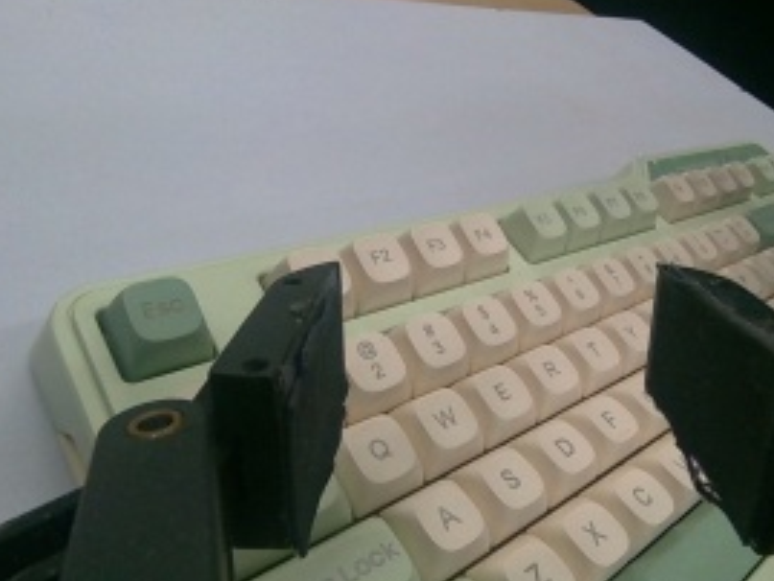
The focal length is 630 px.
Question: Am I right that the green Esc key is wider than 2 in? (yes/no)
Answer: no

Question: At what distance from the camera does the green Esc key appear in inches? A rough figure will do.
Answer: Close to 5 in.

